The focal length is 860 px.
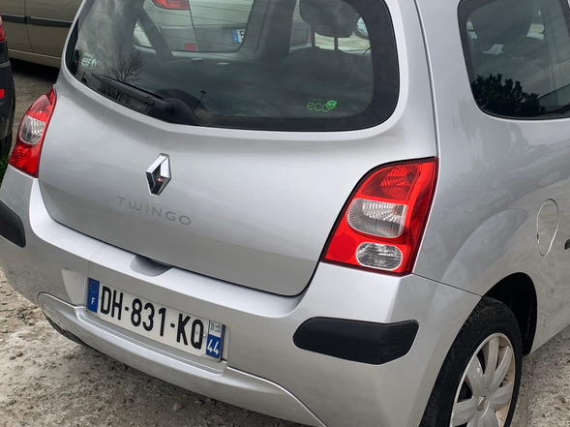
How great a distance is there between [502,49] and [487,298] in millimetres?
770

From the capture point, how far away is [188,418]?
3102 millimetres

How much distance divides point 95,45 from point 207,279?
97 centimetres

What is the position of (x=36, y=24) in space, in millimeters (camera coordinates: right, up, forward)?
(-2120, 1625, 7567)

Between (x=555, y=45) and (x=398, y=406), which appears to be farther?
(x=555, y=45)

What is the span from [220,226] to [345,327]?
45 cm

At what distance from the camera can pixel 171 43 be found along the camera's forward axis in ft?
8.67

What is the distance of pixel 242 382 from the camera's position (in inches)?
93.5

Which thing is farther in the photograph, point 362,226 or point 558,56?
point 558,56

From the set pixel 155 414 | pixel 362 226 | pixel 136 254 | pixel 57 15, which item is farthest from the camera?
pixel 57 15

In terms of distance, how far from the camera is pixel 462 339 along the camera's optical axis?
7.83ft

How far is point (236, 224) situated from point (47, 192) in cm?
83

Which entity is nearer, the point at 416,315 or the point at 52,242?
the point at 416,315

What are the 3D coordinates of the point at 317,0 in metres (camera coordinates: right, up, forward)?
(0.09, 0.60, 2.39)

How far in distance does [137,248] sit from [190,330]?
30cm

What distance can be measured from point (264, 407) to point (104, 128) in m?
0.98

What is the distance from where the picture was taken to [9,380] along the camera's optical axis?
334 cm

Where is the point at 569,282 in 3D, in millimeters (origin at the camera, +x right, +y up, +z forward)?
(1006, -245, 2955)

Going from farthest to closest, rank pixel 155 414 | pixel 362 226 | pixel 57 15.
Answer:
pixel 57 15
pixel 155 414
pixel 362 226

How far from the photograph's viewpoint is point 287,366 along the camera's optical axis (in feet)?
7.43

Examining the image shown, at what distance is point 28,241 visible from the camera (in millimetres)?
2839

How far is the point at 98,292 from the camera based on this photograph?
268 cm

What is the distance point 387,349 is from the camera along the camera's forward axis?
2153 mm
